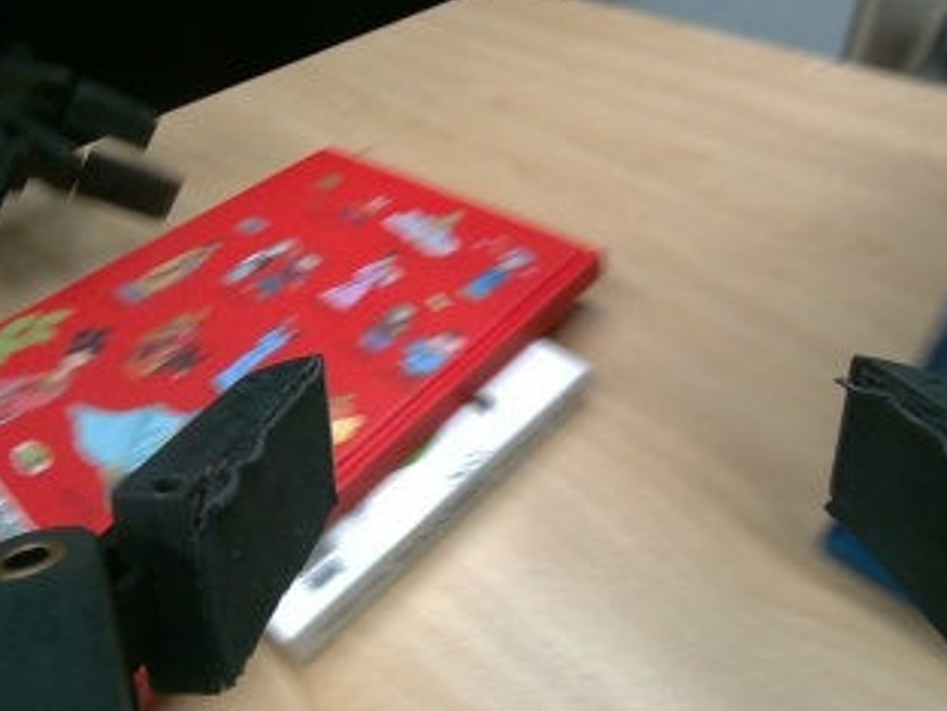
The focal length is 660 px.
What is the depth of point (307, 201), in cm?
30.1
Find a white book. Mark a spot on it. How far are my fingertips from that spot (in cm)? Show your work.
Where the fingertips would meet: at (579, 386), depth ≈ 11.2 cm
White book: at (449, 470), depth ≈ 20.5 cm
Ahead = object depth - fingertip depth = 20.5 - 11.2 = 9.3 cm
Right of the fingertips ≈ -3.3 cm
Down from the fingertips ≈ 3.2 cm
Total distance = √(ahead² + right² + down²) = √(9.3² + (-3.3)² + 3.2²) = 10.4 cm
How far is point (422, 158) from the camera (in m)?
0.37
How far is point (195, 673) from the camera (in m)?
0.06
